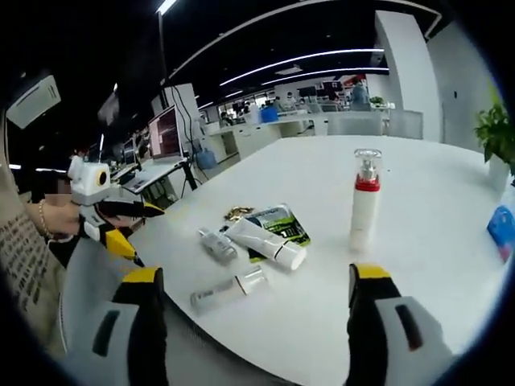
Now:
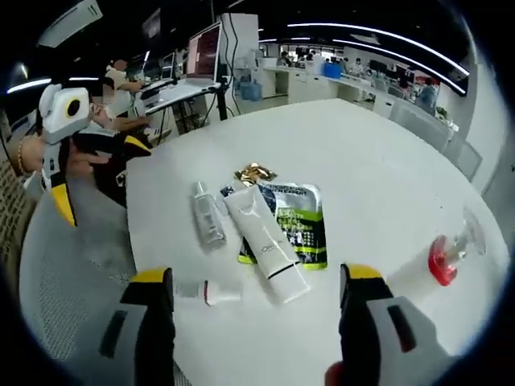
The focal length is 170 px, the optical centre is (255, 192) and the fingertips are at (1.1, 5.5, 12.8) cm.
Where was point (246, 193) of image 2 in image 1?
[238, 223]
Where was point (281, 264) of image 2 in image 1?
[277, 247]
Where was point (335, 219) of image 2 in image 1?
[307, 216]
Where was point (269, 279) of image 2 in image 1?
[276, 258]
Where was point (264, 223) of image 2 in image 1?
[257, 233]
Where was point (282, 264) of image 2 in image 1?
[278, 247]
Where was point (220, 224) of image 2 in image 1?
[229, 244]
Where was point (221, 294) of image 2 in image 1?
[250, 280]
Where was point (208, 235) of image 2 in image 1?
[222, 253]
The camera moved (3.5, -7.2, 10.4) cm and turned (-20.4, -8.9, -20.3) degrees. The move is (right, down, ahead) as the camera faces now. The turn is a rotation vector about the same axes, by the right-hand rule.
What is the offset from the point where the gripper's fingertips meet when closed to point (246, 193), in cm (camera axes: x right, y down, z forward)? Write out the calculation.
In image 1: (238, 223)
Lens distortion: small
Without the rotation = (238, 223) rotated by (20.4, 8.9, 20.3) degrees = (265, 160)
Parallax in y = 160 - 193 = -33 px
Pixels from centre = 160 - 192 = -32 px
Depth = (focal length · move down - pixels from centre · move ahead) / parallax = (170 · (-7.2) - (-32) · 10.4) / (-33) = (-1224 - (-332.8)) / (-33) = -891.2 / (-33) = 27.0 cm
Right of the camera = (x - centre x) · depth / focal length = (246 - 255) · 27.0 / 170 = -1.4 cm
Down from the camera = (y - centre y) · depth / focal length = (193 - 192) · 27.0 / 170 = 0.2 cm
Offset = (right, down, depth) - fingertips = (-1.4, 0.2, 27.0) - (1.1, 5.5, 12.8) = (-2.5, -5.3, 14.2) cm
Would closing now pinch that exact spot? no
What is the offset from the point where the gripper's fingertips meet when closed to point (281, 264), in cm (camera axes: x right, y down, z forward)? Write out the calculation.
In image 1: (277, 247)
Lens distortion: small
Without the rotation = (277, 247) rotated by (20.4, 8.9, 20.3) degrees = (293, 195)
Parallax in y = 195 - 264 = -69 px
Pixels from centre = 195 - 192 = 3 px
Depth = (focal length · move down - pixels from centre · move ahead) / parallax = (170 · (-7.2) - 3 · 10.4) / (-69) = (-1224 - 31.2) / (-69) = -1255.2 / (-69) = 18.2 cm
Right of the camera ≈ 2.9 cm
Down from the camera ≈ 8.2 cm
Offset = (right, down, depth) - fingertips = (2.9, 8.2, 18.2) - (1.1, 5.5, 12.8) = (1.8, 2.7, 5.4) cm
Would closing now pinch that exact spot? no
